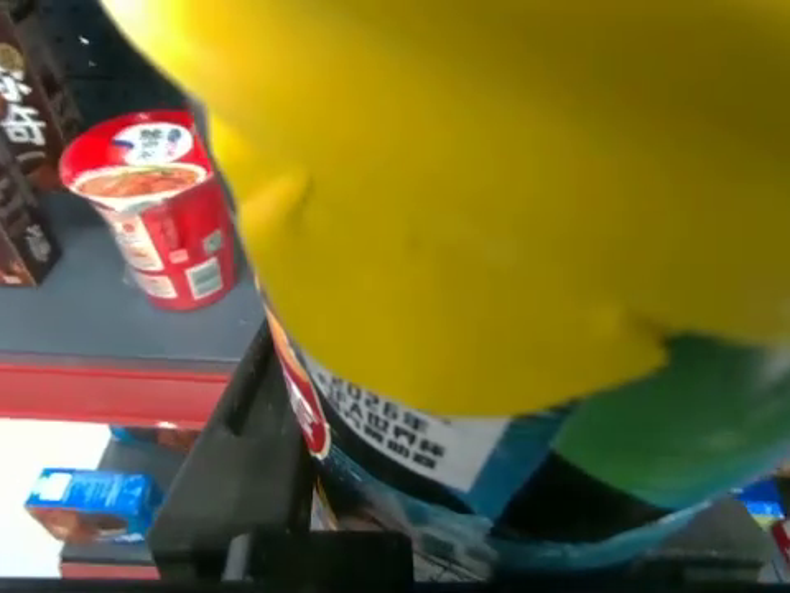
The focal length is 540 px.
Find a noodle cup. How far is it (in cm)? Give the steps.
Position in the image: (135, 163)
Endpoints: (114, 119), (194, 307)
Size in pixels = sqrt((194 - 114)^2 + (307 - 119)^2) = 204 px
Physical size: about 12.8 cm
Distance = focal length * physical size / size in pixels = 540 * 12.8 / 204 = 33.9 cm
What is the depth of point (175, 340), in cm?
35.3
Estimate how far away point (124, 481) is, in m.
0.61
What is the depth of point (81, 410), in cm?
35.0
